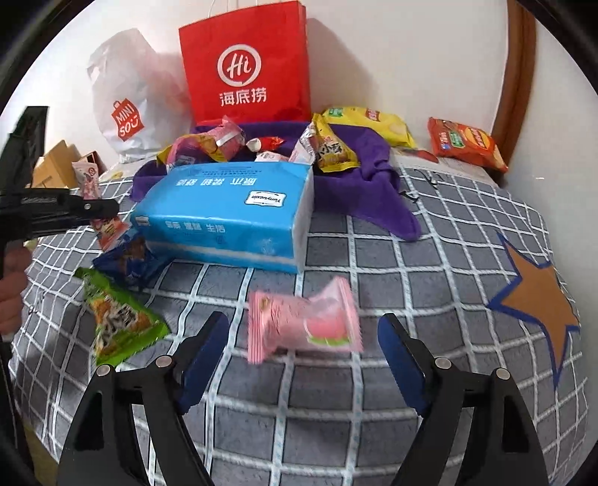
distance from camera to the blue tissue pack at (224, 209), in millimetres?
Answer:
approx. 153 mm
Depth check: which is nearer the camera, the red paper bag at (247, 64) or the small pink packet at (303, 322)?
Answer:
the small pink packet
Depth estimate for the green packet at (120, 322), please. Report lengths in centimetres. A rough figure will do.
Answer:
approx. 12 cm
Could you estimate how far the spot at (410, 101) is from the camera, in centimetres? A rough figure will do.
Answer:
approx. 38 cm
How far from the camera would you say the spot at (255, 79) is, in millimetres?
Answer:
approx. 311 mm
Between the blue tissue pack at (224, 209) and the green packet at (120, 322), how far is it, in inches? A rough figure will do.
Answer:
approx. 5 in
